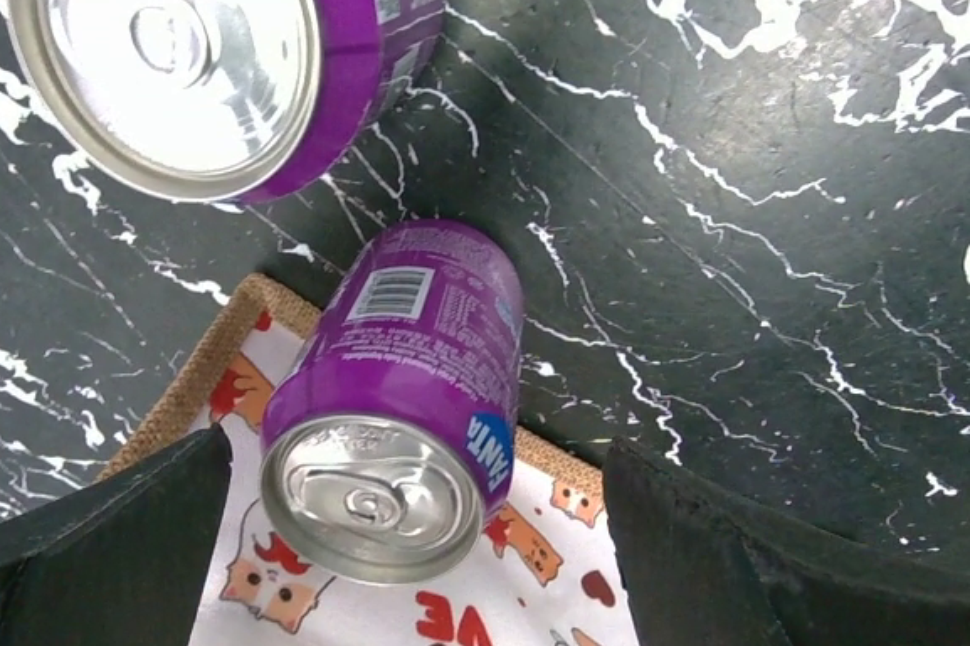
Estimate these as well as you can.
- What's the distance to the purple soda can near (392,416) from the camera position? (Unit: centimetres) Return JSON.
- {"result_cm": 14.4}
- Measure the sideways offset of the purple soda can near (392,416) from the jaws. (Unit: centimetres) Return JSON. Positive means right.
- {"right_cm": -0.4}
